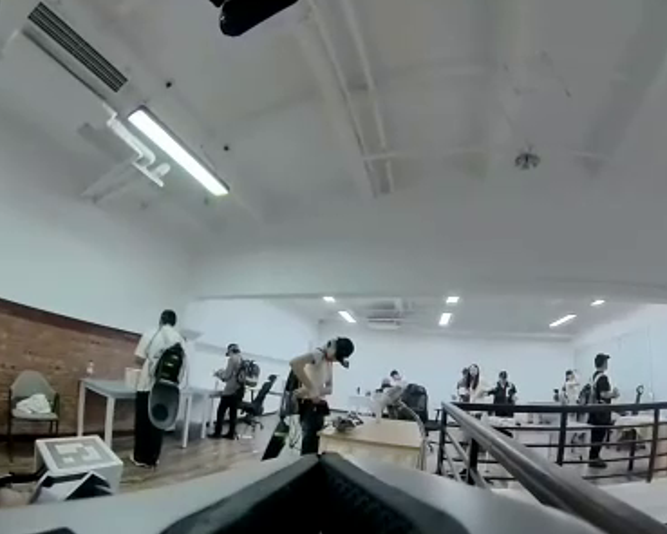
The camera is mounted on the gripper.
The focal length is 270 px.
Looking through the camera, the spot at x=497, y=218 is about 9.5 feet away.
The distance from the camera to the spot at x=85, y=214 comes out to 8.4 feet.
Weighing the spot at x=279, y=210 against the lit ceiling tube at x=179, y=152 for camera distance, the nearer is the lit ceiling tube at x=179, y=152.
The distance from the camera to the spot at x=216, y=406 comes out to 12.9 feet.
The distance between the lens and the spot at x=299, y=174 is 10.8 feet.
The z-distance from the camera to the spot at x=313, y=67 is 6.5 feet.
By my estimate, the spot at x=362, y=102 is 7.8 feet from the camera.
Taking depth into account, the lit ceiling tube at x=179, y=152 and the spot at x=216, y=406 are 12.5 feet apart.
